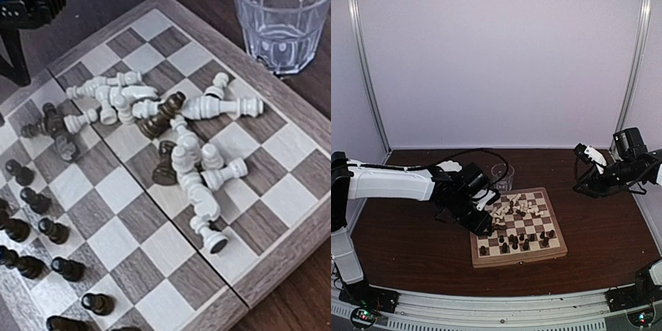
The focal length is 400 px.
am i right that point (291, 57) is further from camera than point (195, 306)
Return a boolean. true
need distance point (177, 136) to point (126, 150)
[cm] 4.5 centimeters
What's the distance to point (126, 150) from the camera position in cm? 31.9 centimeters
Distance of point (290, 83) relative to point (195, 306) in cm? 21.3 centimeters
